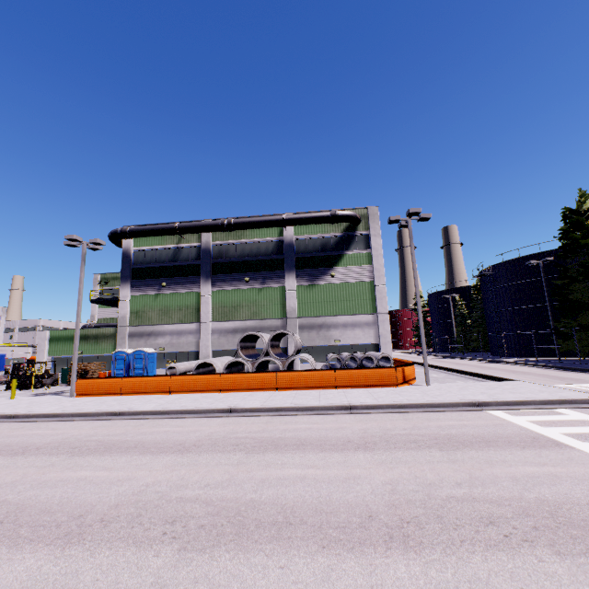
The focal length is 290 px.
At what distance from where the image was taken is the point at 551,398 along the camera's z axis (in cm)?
1151

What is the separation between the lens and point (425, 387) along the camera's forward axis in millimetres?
15578

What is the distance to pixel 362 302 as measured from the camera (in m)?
26.3

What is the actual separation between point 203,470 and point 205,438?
2599 mm

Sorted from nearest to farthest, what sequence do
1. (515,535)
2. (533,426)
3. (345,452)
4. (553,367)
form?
1. (515,535)
2. (345,452)
3. (533,426)
4. (553,367)

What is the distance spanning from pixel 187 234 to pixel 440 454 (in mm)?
27658

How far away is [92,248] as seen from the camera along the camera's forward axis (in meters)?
20.4

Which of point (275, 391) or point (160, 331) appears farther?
point (160, 331)

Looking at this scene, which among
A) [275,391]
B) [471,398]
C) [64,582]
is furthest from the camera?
[275,391]

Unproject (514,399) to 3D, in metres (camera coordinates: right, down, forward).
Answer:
(8.69, 4.16, 11.62)

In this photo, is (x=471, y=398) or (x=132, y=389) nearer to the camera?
(x=471, y=398)

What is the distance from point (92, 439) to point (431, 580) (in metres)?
10.5

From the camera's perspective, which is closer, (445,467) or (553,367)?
(445,467)

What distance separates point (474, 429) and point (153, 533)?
8.93m

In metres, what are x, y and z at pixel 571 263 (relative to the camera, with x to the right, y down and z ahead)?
(30.75, -3.43, 32.75)

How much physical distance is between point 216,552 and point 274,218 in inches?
974

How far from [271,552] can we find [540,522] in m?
4.04

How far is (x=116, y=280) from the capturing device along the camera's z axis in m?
46.1

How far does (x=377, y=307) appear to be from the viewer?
25.9m

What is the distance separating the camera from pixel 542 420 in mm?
9711

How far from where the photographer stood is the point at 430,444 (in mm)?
7945

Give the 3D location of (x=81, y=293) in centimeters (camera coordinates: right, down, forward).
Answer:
(-1370, -9, 1894)

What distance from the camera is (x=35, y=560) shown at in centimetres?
408
